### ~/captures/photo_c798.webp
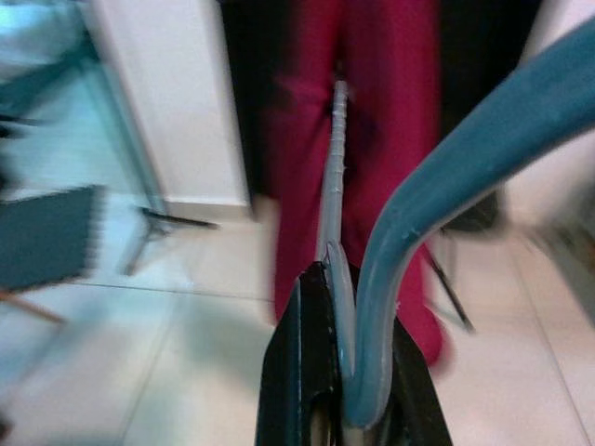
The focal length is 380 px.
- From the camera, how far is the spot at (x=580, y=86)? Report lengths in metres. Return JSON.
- {"value_m": 0.050}
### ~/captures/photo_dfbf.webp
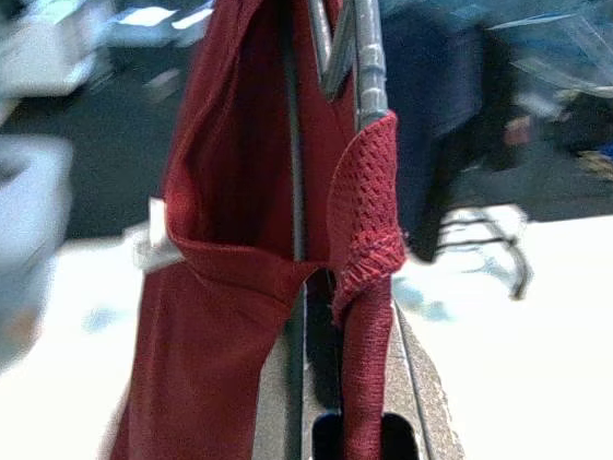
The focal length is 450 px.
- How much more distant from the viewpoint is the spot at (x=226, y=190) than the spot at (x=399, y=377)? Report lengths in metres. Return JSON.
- {"value_m": 0.094}
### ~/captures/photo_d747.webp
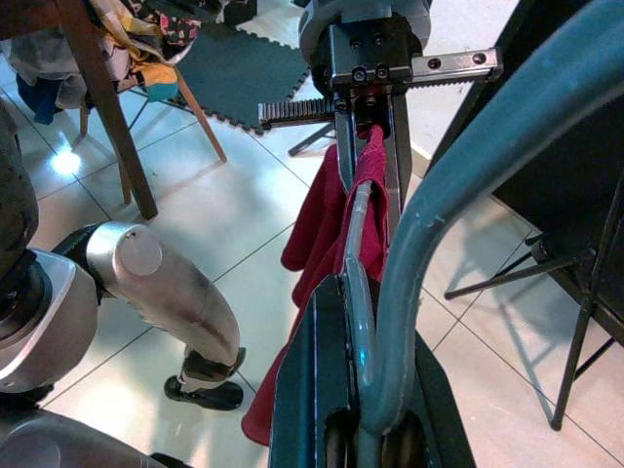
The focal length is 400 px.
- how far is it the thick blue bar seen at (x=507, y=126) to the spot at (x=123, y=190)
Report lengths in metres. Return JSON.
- {"value_m": 1.265}
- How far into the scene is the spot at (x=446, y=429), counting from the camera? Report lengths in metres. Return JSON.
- {"value_m": 0.063}
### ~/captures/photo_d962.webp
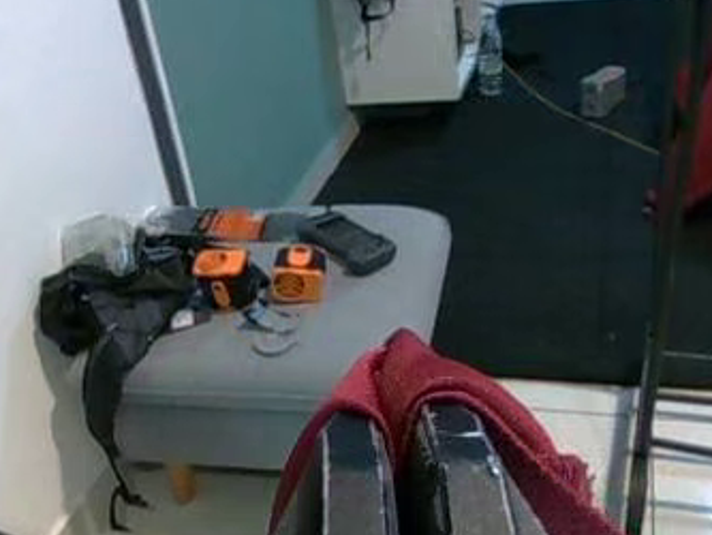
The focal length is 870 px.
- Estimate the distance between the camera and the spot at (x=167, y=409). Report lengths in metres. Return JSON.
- {"value_m": 1.139}
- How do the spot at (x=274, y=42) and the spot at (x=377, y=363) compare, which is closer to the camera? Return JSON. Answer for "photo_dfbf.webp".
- {"value": "spot at (x=377, y=363)"}
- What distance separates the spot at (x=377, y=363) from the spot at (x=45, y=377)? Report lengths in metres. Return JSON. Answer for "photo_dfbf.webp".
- {"value_m": 1.085}
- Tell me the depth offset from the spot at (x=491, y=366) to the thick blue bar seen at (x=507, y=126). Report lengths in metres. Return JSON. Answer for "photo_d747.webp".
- {"value_m": -0.933}
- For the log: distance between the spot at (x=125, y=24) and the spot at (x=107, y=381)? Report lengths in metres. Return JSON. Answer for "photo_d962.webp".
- {"value_m": 0.588}
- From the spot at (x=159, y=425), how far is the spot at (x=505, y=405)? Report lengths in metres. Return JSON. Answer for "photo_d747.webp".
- {"value_m": 0.804}
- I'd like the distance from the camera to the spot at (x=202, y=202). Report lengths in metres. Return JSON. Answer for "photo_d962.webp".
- {"value_m": 1.612}
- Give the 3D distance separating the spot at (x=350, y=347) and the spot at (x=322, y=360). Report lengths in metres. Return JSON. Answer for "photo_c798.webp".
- {"value_m": 0.006}
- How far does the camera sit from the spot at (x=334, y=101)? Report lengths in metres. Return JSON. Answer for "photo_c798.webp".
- {"value_m": 0.168}
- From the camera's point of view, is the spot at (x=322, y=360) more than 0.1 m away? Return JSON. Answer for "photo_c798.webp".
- {"value": false}
